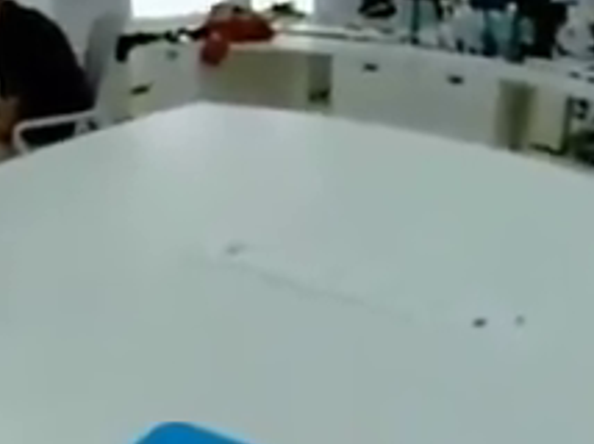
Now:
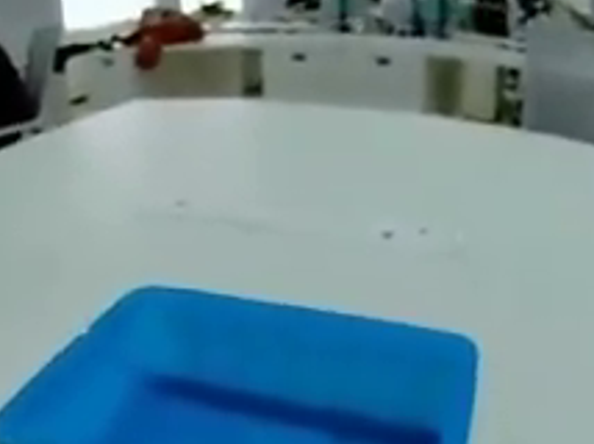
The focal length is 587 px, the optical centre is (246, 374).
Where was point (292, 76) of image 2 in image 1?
[362, 87]
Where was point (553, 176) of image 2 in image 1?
out of view
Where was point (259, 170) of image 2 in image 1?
[326, 209]
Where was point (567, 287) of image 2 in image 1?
out of view
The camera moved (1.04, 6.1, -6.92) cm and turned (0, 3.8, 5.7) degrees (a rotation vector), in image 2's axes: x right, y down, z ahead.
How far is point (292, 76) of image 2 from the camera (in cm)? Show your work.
In image 1: (362, 87)
Lens distortion: too large to triangulate
Depth by eye: about 249.5 cm
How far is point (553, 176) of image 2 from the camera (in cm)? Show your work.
In image 1: out of view, so can't triangulate
Depth by eye: about 61.5 cm
